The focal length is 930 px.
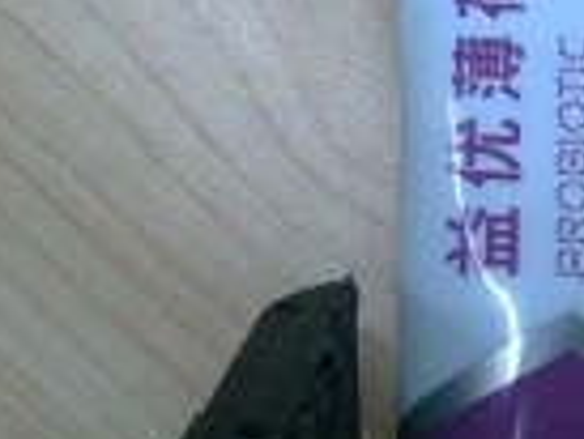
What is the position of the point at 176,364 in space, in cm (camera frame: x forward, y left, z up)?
(12.2, 1.4, -1.9)

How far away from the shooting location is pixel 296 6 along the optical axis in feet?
0.423

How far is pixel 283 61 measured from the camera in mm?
128

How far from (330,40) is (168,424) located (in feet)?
0.178

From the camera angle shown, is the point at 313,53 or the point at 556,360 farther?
the point at 313,53

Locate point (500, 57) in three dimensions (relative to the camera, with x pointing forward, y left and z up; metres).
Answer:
(0.104, -0.024, 0.018)

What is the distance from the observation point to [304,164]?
0.407ft

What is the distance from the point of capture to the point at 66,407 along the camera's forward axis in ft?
0.408

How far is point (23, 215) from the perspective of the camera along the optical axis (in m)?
0.131

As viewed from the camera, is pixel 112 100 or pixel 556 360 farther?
pixel 112 100

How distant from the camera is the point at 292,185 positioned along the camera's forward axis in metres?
0.124

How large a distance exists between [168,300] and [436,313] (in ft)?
0.133

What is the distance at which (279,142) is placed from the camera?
0.126 metres

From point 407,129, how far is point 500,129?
1.1cm

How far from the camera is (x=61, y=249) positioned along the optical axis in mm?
129

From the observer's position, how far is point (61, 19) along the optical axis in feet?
0.446

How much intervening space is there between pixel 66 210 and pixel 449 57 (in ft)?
0.183

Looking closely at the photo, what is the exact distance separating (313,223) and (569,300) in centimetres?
3.9

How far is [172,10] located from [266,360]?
6.6cm

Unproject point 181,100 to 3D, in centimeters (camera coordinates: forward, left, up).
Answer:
(13.0, 1.4, 1.6)
